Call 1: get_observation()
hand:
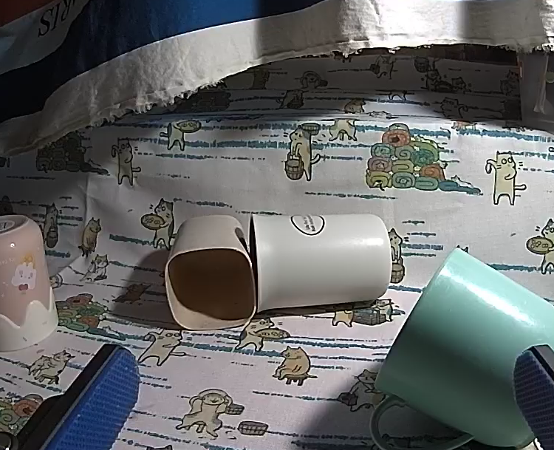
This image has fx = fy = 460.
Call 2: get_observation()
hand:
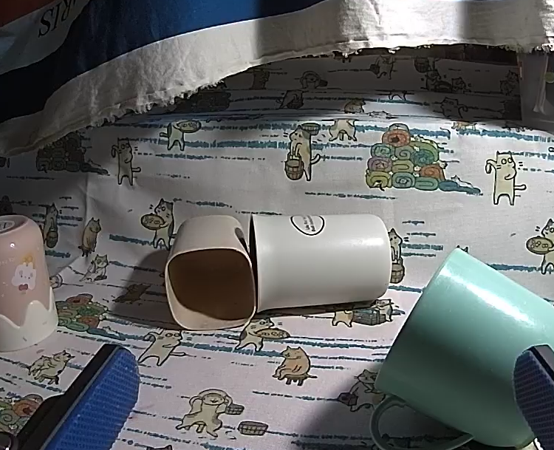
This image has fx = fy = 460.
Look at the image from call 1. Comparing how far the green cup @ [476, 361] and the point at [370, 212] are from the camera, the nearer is the green cup @ [476, 361].
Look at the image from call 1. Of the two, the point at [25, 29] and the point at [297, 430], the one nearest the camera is the point at [297, 430].
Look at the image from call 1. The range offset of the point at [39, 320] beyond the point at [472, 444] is 12 cm.
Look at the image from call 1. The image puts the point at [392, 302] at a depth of 39 cm.
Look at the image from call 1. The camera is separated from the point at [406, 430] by 22 cm.
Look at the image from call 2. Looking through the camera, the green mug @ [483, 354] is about 19 cm away.
